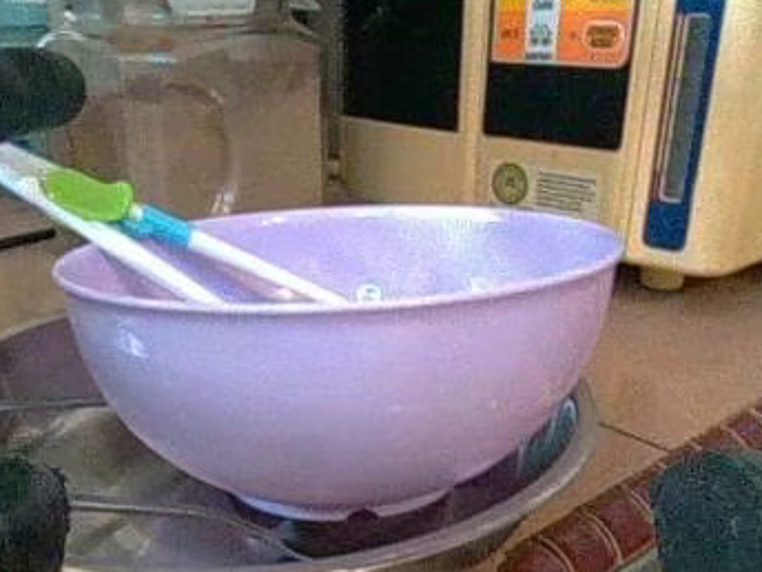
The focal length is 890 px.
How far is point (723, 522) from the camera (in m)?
0.086
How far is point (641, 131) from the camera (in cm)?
36.0
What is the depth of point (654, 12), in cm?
34.2
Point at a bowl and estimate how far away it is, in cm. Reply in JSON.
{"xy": [317, 411], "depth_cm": 18.9}
